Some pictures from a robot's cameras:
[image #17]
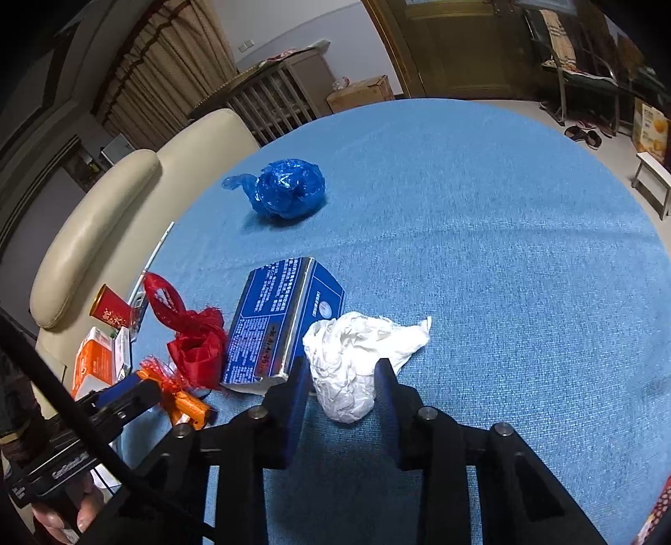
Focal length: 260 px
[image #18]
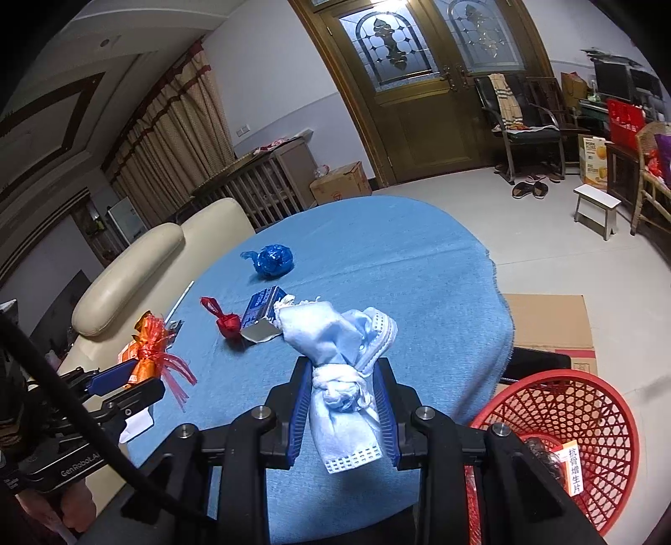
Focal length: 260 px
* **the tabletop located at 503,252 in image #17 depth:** 0.154 meters
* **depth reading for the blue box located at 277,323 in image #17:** 0.151 meters
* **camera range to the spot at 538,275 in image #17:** 0.134 meters
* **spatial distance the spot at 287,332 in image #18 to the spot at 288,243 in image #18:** 0.593 meters
